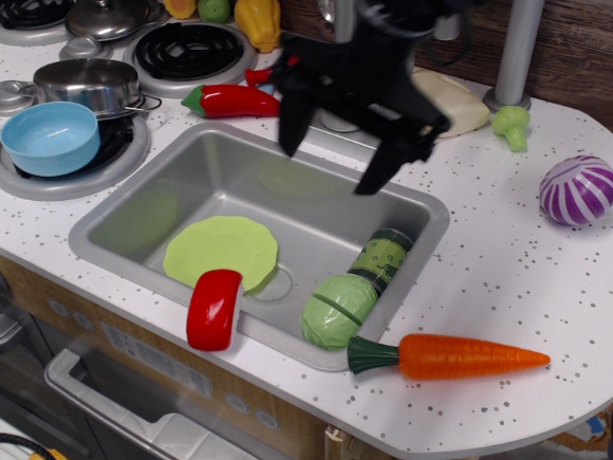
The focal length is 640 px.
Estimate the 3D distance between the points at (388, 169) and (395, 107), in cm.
3.8
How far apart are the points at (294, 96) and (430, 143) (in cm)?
7.7
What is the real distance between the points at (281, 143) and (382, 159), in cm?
6.2
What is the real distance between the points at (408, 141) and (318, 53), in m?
0.07
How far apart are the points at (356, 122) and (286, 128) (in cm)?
4.0
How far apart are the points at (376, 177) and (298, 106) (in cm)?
5.9
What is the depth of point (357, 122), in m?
0.35
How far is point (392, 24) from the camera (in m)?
0.29
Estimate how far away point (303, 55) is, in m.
0.33
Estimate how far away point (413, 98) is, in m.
0.34
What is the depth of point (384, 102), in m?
0.33
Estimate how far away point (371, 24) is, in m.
0.29
